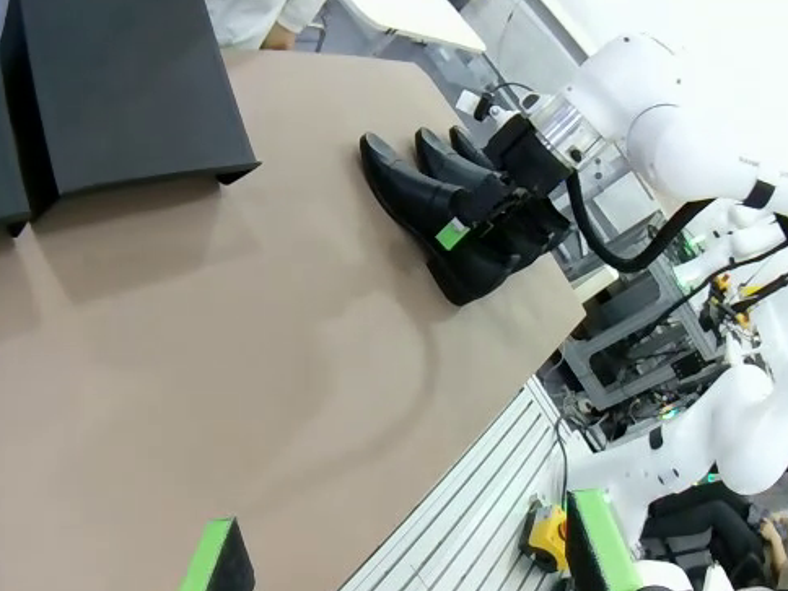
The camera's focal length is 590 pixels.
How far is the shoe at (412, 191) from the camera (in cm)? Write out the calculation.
Real span ≈ 27.1 cm
Endpoints: (365, 133), (492, 289)
Apparent span = √((492 - 365)² + (289 - 133)²) = 201 px
Distance from the camera = focal length × real span / apparent span = 590 × 27.1 / 201 = 79.5 cm
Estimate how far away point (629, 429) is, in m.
2.897
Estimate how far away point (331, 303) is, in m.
0.619
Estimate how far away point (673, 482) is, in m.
0.878
